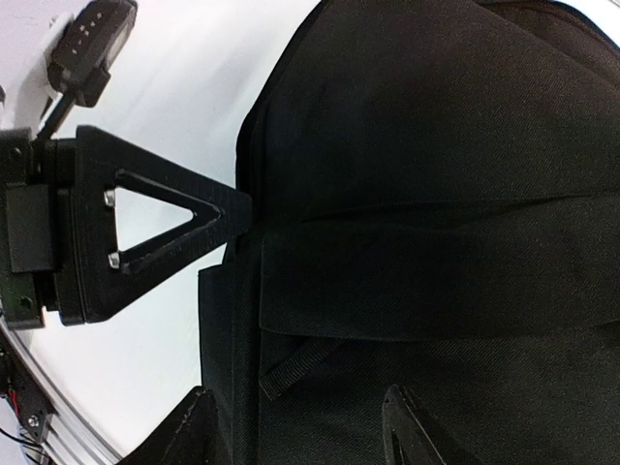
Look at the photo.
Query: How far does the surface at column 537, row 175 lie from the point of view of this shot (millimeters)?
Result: 126 millimeters
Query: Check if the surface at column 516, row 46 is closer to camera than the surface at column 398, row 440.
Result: no
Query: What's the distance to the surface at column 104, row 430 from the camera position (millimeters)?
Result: 256 millimeters
